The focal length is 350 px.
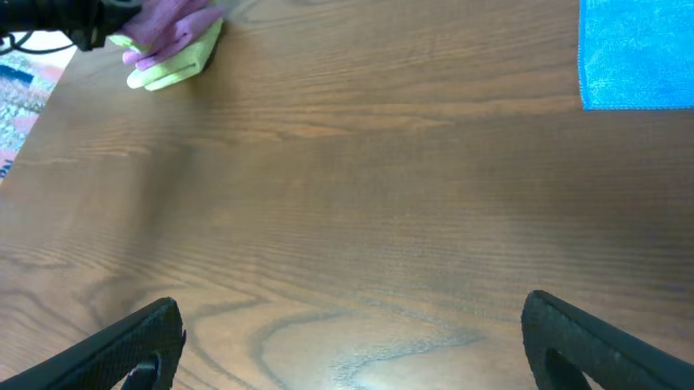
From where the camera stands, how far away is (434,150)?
317 mm

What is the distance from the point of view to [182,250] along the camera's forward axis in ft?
1.37

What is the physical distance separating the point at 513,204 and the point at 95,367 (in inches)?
10.65

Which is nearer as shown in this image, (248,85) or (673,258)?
(673,258)

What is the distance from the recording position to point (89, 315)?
0.45 metres

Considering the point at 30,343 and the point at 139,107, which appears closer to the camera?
the point at 30,343

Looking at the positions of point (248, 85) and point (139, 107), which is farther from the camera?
point (139, 107)

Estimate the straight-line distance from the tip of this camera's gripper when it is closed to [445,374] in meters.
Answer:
0.19

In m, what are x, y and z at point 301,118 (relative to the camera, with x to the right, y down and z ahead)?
(-0.048, -0.088, 0.410)

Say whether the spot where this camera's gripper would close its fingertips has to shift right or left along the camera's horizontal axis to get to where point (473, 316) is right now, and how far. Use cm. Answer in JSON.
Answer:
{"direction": "right", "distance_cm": 9.4}

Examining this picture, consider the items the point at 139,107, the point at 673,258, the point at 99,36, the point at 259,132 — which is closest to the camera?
the point at 673,258

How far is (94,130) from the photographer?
0.65 m

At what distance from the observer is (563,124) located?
0.27 m

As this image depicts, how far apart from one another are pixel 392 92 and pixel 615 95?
0.615ft

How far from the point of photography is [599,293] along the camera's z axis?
225mm

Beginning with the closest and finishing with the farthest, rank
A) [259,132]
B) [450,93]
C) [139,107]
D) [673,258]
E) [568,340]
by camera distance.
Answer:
[568,340], [673,258], [450,93], [259,132], [139,107]

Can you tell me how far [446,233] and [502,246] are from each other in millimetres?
43

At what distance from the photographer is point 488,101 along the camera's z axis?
0.31 meters

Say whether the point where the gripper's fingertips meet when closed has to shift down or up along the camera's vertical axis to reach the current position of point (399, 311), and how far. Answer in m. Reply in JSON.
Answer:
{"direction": "down", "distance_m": 0.058}

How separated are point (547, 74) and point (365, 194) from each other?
0.19 meters

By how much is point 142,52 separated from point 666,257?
656 millimetres

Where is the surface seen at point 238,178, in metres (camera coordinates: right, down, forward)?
(-0.126, -0.019, 0.420)

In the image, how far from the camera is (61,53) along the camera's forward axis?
41.57 inches

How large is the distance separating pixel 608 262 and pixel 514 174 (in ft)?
0.28

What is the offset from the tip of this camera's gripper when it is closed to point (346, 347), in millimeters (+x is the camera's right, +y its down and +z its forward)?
(2, 90, 191)

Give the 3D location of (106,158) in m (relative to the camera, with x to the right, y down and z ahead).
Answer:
(-0.399, -0.059, 0.588)

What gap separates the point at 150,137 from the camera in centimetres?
55.0
